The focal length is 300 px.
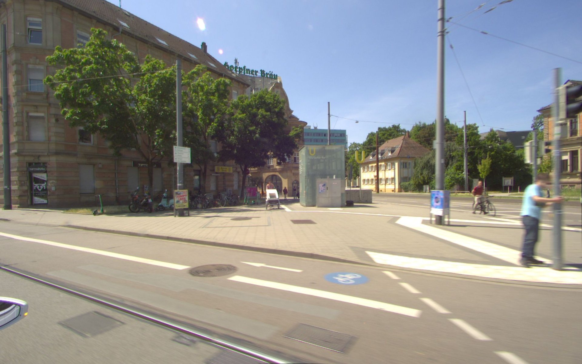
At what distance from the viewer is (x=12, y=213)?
18707 millimetres

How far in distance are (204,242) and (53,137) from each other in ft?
72.8

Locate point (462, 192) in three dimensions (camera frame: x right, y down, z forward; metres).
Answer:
(27.93, 0.80, 48.67)

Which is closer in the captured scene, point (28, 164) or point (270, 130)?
point (28, 164)

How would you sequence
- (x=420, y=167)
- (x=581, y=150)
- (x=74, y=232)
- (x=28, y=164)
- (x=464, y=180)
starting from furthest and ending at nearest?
(x=420, y=167) > (x=464, y=180) > (x=581, y=150) > (x=28, y=164) > (x=74, y=232)

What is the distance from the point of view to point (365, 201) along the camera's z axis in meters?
26.0

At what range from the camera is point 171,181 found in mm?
31806

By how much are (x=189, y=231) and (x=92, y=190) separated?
808 inches

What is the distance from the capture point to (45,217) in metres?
15.8

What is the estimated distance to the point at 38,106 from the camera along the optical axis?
22.6 meters

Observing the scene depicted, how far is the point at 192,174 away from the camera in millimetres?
34159

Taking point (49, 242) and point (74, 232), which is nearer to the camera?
point (49, 242)

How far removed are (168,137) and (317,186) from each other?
15265mm

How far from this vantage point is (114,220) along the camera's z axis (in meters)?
13.6

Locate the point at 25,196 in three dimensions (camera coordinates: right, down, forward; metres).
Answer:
(-20.05, 0.65, 22.42)

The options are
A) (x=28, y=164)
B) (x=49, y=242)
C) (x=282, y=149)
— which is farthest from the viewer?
(x=282, y=149)

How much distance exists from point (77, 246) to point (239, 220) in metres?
5.78

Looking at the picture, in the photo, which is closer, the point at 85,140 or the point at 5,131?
the point at 5,131

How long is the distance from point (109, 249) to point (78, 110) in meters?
14.5

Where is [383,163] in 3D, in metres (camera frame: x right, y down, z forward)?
(21.55, -5.35, 69.51)

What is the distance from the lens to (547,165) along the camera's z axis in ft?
100.0

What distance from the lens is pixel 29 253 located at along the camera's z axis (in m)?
7.28

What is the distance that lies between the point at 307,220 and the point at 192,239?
16.8 ft
